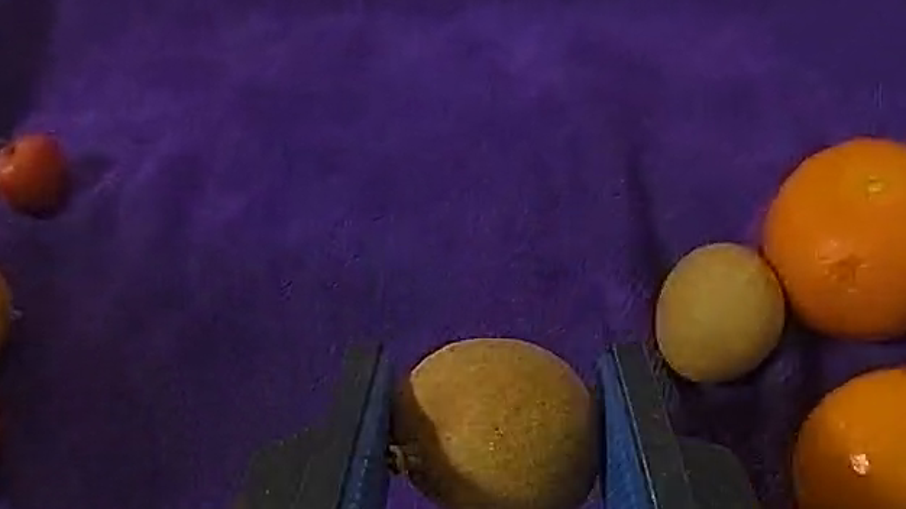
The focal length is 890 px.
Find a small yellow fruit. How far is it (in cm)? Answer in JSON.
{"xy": [718, 313], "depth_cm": 15.2}
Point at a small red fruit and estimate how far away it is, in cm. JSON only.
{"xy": [31, 172], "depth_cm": 23.0}
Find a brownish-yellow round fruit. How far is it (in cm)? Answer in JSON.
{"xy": [501, 435], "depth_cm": 10.3}
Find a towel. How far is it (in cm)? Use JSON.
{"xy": [479, 86], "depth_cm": 23.9}
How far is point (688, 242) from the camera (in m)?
0.184
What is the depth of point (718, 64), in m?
0.224
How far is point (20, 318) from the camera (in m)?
0.209
